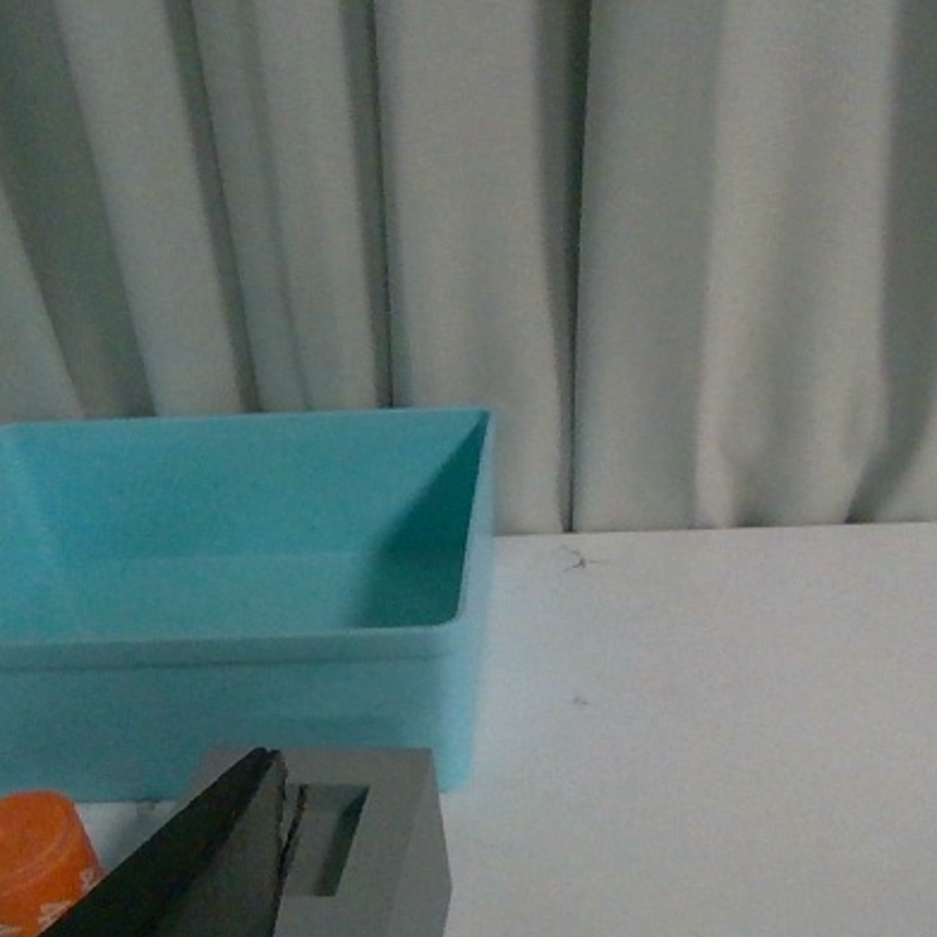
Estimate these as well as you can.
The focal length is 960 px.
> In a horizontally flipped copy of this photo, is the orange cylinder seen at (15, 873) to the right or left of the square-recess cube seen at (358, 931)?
right
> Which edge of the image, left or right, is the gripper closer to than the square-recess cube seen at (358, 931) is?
right
